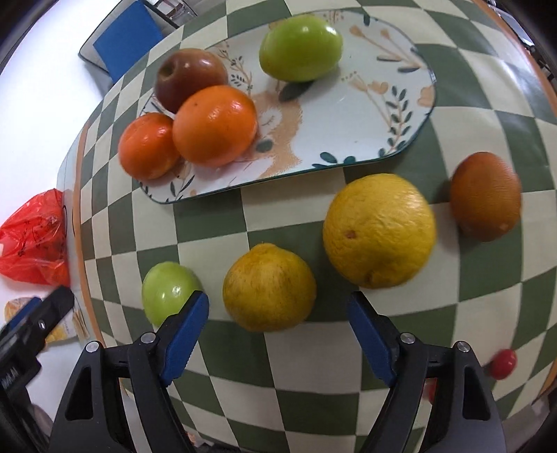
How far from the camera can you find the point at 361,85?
4.69 inches

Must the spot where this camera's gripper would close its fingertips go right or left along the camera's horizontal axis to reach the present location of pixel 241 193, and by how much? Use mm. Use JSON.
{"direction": "left", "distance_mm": 28}

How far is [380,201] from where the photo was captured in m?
0.083

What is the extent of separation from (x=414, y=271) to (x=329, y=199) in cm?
7.7

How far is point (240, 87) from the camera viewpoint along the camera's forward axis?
15.3 centimetres

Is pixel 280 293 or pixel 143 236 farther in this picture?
pixel 143 236

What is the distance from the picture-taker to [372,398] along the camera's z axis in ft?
0.440

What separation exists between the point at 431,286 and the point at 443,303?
0.018 m

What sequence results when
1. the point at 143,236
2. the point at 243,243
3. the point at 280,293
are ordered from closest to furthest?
1. the point at 280,293
2. the point at 243,243
3. the point at 143,236

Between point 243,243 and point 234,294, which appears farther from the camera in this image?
point 243,243

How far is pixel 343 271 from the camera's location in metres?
0.099

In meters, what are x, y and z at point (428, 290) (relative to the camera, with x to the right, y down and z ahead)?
(0.106, 0.037, 0.120)

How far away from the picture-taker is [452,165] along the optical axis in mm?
108

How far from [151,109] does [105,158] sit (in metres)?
0.165

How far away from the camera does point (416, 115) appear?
9.5 centimetres

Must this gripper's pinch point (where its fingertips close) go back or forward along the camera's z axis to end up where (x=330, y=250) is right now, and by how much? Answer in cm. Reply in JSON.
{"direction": "back", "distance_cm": 2.9}

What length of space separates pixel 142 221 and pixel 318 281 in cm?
20.1

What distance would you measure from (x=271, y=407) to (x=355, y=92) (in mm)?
290

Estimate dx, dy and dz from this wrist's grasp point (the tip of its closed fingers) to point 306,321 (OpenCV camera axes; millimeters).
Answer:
(22, 27, 23)

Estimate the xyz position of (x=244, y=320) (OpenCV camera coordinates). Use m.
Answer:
(-0.017, 0.046, 0.110)

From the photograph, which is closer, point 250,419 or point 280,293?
point 280,293

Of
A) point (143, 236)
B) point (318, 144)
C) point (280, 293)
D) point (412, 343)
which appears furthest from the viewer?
point (143, 236)

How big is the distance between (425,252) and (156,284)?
0.175 m

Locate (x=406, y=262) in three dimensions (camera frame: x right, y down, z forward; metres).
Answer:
(0.056, 0.011, 0.080)

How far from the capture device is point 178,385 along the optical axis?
0.712ft

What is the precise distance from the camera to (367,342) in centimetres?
8.3

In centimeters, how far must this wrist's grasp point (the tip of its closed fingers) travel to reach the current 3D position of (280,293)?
2.4
